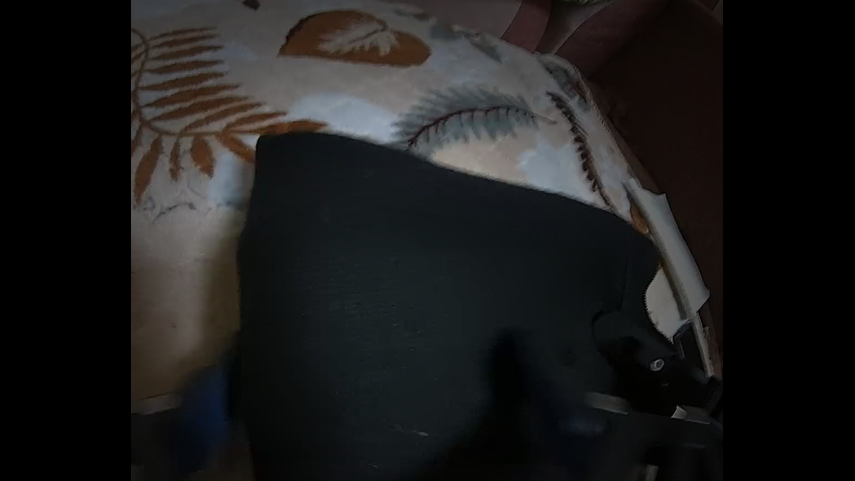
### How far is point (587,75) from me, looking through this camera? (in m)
0.609 m, roughly.

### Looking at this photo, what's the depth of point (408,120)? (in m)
Depth: 0.223 m.

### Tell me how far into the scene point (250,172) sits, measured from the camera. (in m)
Roughly 0.135 m.

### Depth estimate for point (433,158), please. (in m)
Somewhere near 0.212 m.

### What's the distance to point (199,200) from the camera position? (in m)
Its depth is about 0.116 m.

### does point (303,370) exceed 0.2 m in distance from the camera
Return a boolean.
false

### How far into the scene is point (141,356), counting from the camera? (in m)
0.079 m, roughly.

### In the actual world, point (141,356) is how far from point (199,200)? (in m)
~0.068 m

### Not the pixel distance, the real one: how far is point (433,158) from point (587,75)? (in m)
Roughly 0.604 m.

